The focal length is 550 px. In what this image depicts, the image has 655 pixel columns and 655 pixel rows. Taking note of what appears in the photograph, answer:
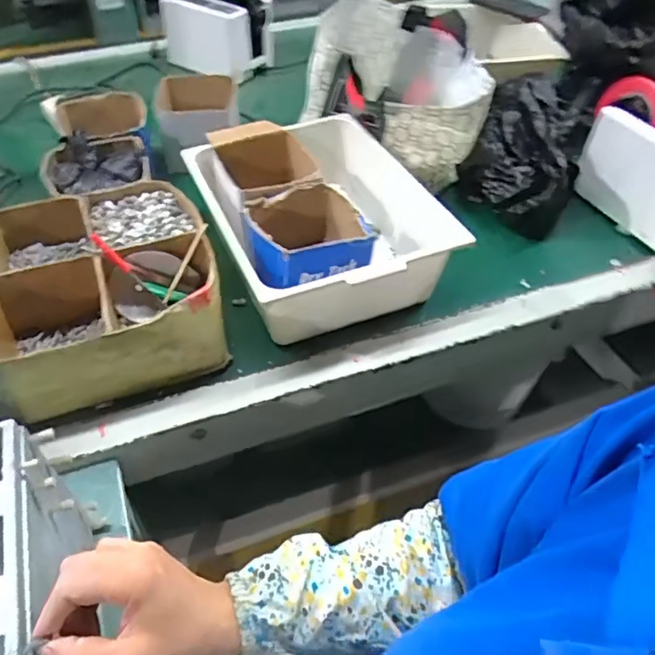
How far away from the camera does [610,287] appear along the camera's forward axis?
0.808m

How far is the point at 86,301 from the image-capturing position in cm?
66.6

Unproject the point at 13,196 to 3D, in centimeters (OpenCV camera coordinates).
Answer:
(-58.5, -24.4, 96.8)

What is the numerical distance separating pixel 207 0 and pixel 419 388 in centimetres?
95.3

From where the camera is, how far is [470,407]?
1.486 metres

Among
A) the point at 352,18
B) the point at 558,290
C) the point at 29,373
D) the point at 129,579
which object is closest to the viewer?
the point at 129,579

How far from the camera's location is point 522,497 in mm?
309

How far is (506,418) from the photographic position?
4.899 feet

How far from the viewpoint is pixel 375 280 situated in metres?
0.649

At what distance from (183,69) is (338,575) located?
1291 mm

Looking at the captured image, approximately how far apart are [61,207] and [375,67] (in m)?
0.613

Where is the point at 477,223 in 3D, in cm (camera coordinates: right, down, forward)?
(23.1, -16.2, 87.1)

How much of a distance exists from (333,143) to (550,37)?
2.046 ft

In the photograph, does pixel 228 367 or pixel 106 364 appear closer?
pixel 106 364

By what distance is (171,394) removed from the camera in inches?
25.93

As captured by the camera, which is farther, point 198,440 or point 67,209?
point 67,209

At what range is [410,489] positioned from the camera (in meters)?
1.301

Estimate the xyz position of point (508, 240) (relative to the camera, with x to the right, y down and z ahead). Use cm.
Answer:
(28.0, -13.6, 88.0)

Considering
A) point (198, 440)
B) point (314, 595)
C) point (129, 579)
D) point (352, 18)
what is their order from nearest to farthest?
point (129, 579) < point (314, 595) < point (198, 440) < point (352, 18)

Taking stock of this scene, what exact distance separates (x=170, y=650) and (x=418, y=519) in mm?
183

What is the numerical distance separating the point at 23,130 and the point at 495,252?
968 millimetres

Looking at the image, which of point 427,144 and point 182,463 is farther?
point 427,144

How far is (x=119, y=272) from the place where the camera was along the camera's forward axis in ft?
2.142
